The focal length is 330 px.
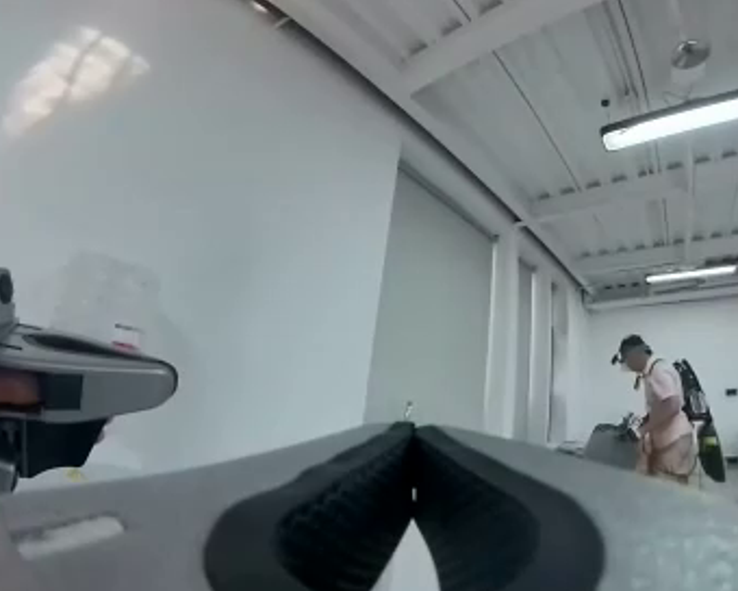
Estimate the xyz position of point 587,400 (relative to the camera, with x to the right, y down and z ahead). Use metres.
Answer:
(2.878, 1.489, 3.768)

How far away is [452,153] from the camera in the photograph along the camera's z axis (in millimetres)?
2265

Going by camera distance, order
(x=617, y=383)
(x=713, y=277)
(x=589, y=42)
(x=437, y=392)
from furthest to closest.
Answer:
1. (x=617, y=383)
2. (x=713, y=277)
3. (x=437, y=392)
4. (x=589, y=42)

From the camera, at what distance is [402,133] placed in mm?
1952

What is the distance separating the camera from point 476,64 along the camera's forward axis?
1.579 metres

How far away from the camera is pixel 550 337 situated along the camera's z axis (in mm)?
3504

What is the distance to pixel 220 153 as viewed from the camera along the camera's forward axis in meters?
1.200

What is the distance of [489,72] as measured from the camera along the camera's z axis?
1.614m

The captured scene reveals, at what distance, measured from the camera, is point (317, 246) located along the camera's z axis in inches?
58.96

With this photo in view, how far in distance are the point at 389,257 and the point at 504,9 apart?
4.992 ft

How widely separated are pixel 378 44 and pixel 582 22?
1149 millimetres

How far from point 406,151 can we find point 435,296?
1.044m

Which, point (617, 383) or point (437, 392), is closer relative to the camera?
point (437, 392)

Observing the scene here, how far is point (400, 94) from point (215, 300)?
1.521 metres

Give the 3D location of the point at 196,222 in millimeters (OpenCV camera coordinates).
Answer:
(-644, -257, 1141)

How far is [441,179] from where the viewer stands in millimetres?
2320

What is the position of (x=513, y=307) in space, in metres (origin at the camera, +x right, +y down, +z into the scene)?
(1.348, 0.129, 2.886)

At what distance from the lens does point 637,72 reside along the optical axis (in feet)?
4.164

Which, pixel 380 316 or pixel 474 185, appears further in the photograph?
pixel 474 185

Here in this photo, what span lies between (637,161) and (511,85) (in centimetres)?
133.6

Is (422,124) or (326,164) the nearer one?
(326,164)

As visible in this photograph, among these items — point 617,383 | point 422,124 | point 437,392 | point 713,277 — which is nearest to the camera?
point 422,124

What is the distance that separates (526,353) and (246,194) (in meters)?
3.230
